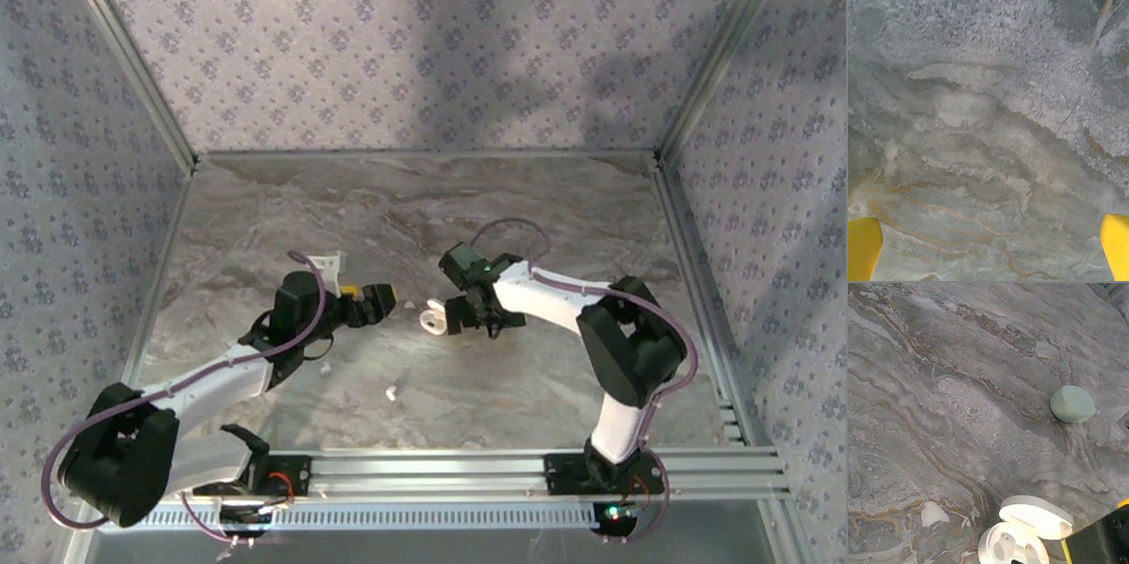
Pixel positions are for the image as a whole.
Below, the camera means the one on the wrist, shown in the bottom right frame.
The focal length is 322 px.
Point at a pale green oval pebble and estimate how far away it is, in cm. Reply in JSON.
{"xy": [1072, 404], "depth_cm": 36.0}
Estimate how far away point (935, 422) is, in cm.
26.6
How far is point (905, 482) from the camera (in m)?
0.227
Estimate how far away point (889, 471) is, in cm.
22.3
